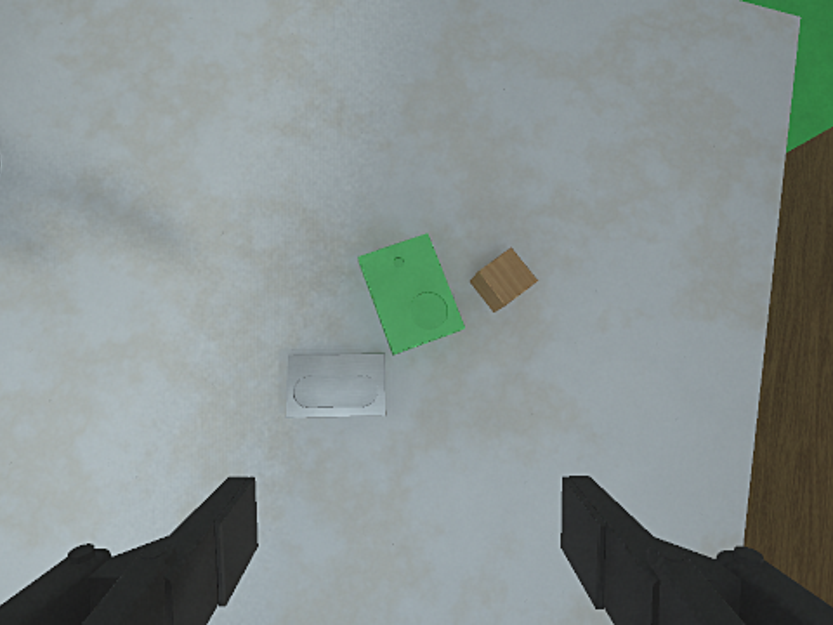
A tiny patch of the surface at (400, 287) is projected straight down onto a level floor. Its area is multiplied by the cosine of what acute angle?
0 deg

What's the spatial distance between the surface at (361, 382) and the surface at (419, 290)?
3 inches

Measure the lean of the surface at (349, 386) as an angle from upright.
90 deg

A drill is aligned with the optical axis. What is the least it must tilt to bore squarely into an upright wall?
79 deg

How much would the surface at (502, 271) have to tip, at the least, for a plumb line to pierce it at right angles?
0 deg

